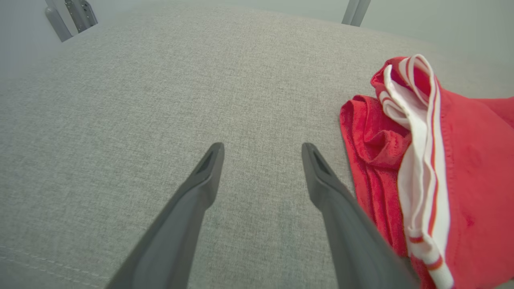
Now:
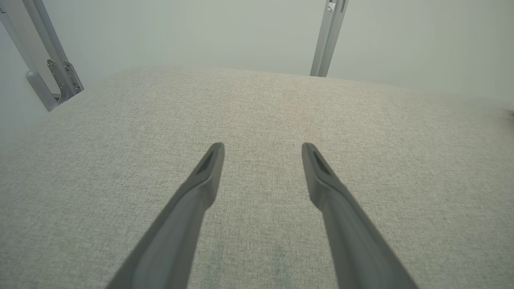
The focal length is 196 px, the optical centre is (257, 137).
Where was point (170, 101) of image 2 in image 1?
[198, 30]
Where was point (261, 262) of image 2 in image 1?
[294, 176]
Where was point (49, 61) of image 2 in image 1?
[67, 1]
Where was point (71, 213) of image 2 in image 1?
[104, 117]
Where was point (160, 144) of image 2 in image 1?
[190, 66]
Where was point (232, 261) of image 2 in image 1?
[265, 172]
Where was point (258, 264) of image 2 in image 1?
[291, 177]
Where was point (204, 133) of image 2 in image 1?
[235, 60]
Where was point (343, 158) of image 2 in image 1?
hidden
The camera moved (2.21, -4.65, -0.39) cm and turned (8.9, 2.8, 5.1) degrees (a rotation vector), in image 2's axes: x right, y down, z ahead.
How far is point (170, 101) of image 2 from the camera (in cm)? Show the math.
Same point in image 1: (198, 30)
Lens distortion: small
Corrected for the turn = (198, 30) rotated by (-8.9, -2.8, -5.1) degrees = (184, 71)
Disparity in y = 71 - 101 = -30 px
Pixels from centre = 71 - 137 = -66 px
Depth = (focal length · move down - pixels from centre · move ahead) / disparity = (196 · (-4.65) - (-66) · (-0.39)) / (-30) = (-911.4 - 25.74) / (-30) = -937.14 / (-30) = 31.2 cm
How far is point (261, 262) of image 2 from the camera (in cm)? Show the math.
Same point in image 1: (294, 176)
Lens distortion: small
Corrected for the turn = (294, 176) rotated by (-8.9, -2.8, -5.1) degrees = (290, 205)
Disparity in y = 205 - 262 = -57 px
Pixels from centre = 205 - 137 = 68 px
Depth = (focal length · move down - pixels from centre · move ahead) / disparity = (196 · (-4.65) - 68 · (-0.39)) / (-57) = (-911.4 - (-26.52)) / (-57) = -884.88 / (-57) = 15.5 cm
